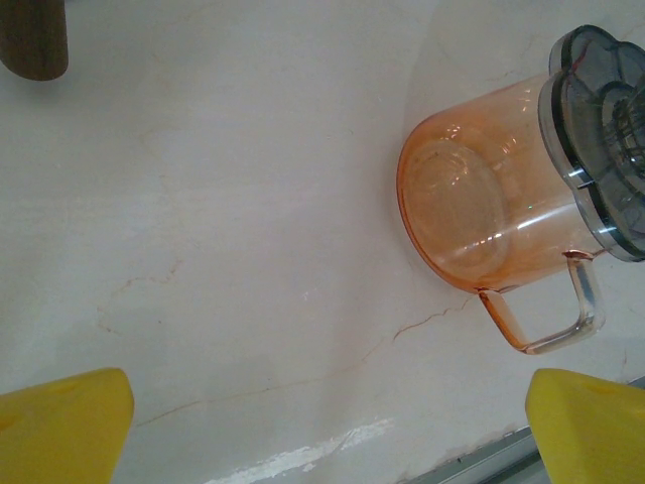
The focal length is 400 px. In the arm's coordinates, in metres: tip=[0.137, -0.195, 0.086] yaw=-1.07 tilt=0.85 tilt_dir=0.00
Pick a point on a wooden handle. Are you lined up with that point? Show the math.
Wooden handle: at (32, 24)
Spot straight below the gripper: (241, 374)
Offset right in the picture ≈ -0.079 m
Offset up in the picture ≈ 0.101 m
Picture right, in the arm's axes = (cos(yaw), sin(yaw)) = (cos(-1.07), sin(-1.07)) = (0.480, -0.877)
Picture up, in the arm's axes = (-sin(yaw), cos(yaw)) = (0.877, 0.480)
Move = offset right · picture right + offset up · picture up = -0.079 · (0.480, -0.877) + 0.101 · (0.877, 0.480) = (0.051, 0.118) m
Target = tip + move = (0.137, -0.195) + (0.051, 0.118) = (0.188, -0.077) m
Length of the move = √(0.051² + 0.118²) = 0.129 m
Lined up (within 0.02 m)? 0.129 ≥ 0.02, so no
